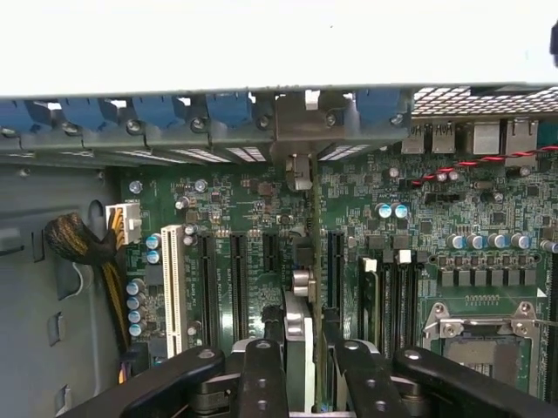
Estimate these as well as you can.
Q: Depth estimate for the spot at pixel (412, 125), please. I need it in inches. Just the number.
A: 7.6
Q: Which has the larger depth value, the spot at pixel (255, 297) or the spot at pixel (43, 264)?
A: spot at pixel (255, 297)
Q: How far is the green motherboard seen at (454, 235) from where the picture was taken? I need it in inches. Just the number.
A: 8.4
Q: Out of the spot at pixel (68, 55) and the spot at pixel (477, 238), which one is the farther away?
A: spot at pixel (477, 238)
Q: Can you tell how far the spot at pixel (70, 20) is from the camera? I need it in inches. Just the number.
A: 2.5
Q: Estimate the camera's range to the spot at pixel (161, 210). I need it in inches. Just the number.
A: 8.6
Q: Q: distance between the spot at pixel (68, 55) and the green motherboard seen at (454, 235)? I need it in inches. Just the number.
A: 8.5
